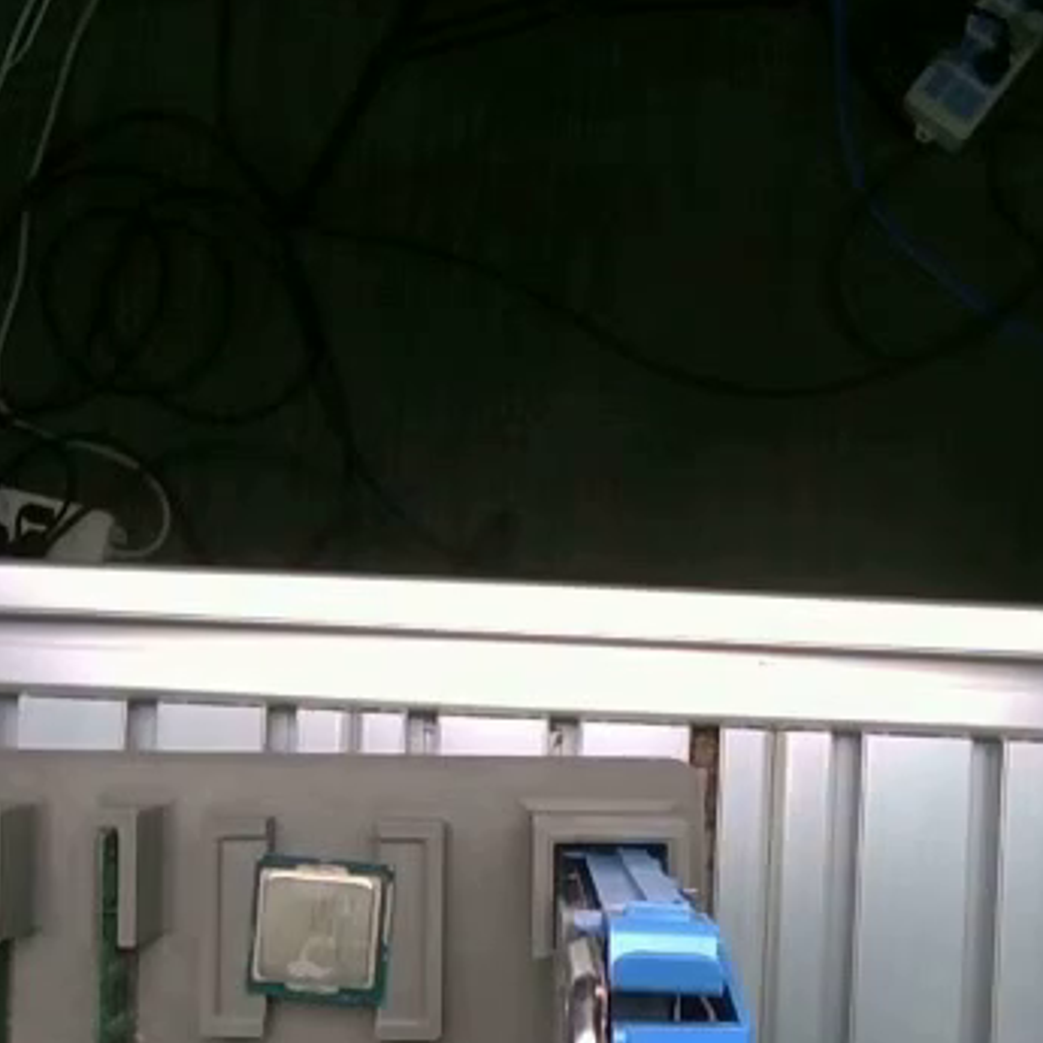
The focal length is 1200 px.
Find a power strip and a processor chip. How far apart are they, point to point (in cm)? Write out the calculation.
Power strip: at (959, 89), depth ≈ 114.2 cm
Processor chip: at (321, 929), depth ≈ 31.5 cm
Offset in the image plane ≈ 79.5 cm
Depth offset = 114.2 - 31.5 = 82.7 cm
Straight-line distance = √(offset in the image plane² + depth offset²) = √(79.5² + 82.7²) = 114.7 cm
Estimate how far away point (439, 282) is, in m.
1.162
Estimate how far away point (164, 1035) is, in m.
0.326
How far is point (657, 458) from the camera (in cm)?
115.9
